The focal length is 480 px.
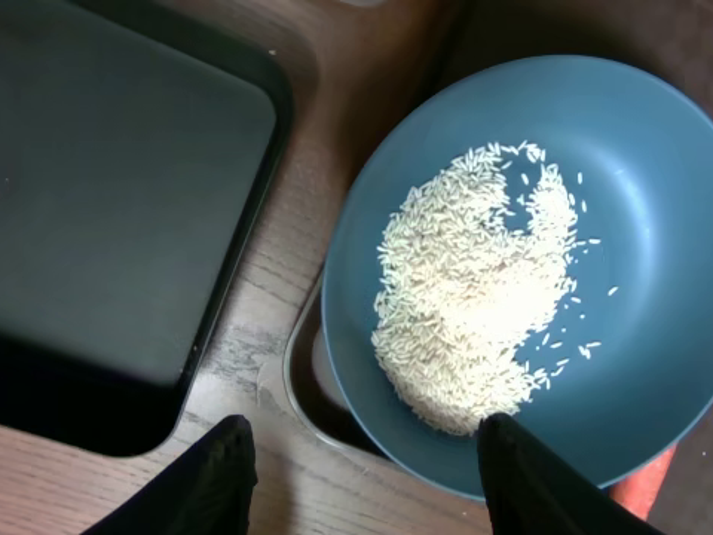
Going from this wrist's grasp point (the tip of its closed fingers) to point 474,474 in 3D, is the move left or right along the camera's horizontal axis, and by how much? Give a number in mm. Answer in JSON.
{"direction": "right", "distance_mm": 56}

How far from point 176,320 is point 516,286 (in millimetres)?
174

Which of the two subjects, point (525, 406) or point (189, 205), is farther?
point (525, 406)

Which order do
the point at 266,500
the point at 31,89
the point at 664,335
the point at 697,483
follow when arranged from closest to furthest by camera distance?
the point at 31,89 → the point at 664,335 → the point at 266,500 → the point at 697,483

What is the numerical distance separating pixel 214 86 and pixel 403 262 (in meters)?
0.122

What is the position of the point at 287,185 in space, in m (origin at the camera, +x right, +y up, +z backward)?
(-0.034, 0.040, -0.237)

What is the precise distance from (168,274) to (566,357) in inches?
8.45

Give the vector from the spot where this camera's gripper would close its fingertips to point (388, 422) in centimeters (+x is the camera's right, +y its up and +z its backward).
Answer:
(1.4, -3.9, -13.1)

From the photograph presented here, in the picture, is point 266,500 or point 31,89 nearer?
point 31,89

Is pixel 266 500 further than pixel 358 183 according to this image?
Yes

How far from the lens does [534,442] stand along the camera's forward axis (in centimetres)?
7.7

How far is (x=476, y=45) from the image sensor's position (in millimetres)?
232

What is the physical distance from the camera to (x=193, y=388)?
253mm

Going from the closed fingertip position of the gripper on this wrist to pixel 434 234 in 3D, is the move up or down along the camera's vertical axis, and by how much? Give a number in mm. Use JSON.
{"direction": "up", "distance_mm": 50}

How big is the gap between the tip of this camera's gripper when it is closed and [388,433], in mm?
134

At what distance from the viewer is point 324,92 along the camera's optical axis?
231 millimetres

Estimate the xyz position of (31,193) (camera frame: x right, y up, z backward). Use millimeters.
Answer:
(-151, 34, -226)

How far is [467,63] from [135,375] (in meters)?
0.227

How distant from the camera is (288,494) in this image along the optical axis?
269 mm

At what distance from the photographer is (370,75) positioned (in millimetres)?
231

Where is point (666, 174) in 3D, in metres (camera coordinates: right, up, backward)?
(0.148, 0.044, -0.225)

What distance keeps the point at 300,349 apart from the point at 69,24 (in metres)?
0.183

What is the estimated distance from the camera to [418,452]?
0.748ft

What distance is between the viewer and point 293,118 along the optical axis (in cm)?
23.1

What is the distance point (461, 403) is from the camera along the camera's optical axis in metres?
0.252

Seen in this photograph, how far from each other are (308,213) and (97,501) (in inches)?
7.56

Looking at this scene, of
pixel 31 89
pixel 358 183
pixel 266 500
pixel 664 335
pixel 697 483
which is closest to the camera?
pixel 358 183
